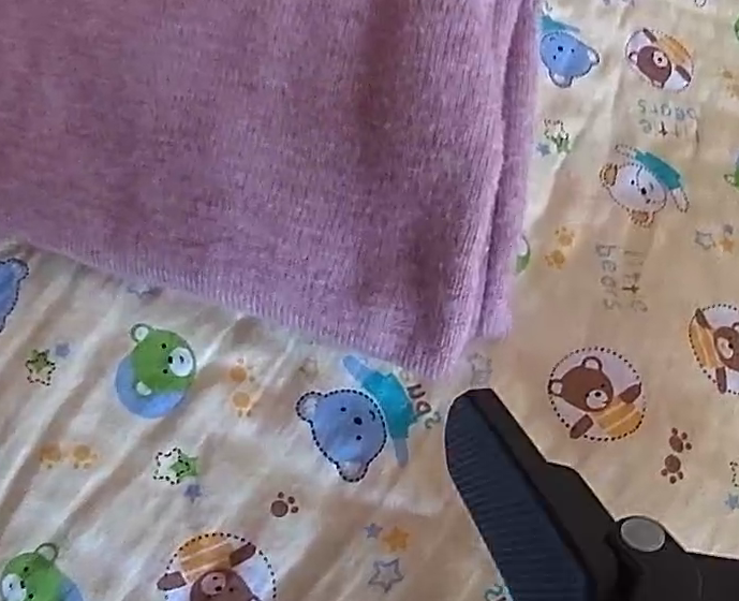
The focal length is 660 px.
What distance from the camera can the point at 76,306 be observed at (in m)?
0.195

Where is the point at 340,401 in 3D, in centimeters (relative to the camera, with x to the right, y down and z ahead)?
(-0.8, 3.0, 19.5)

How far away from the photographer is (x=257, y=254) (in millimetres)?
170

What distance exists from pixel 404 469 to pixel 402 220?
69 millimetres

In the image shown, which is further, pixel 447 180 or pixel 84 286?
pixel 84 286

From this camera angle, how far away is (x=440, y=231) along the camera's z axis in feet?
0.526

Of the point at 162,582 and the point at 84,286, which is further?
the point at 84,286

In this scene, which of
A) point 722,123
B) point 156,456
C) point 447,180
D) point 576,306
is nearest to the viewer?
point 447,180

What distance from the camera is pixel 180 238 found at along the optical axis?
0.565 feet

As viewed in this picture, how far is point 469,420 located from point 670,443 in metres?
0.102

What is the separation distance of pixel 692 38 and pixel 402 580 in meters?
0.244

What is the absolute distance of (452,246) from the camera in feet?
0.518

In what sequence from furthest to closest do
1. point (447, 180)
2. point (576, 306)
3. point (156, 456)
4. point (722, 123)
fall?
1. point (722, 123)
2. point (576, 306)
3. point (156, 456)
4. point (447, 180)

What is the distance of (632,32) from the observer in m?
0.258

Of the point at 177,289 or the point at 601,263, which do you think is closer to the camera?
the point at 177,289

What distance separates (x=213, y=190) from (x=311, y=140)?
3.0 cm

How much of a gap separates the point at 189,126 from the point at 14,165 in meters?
0.058

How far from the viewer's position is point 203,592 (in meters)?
0.164

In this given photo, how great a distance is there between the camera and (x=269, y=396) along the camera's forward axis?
0.631 feet

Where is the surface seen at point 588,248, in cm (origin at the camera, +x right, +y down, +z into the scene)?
(7.6, -1.6, 21.9)

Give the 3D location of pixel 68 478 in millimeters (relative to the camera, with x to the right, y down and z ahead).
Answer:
(-83, 54, 172)

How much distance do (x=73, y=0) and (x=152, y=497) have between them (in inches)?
6.00

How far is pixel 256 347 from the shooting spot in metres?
0.199
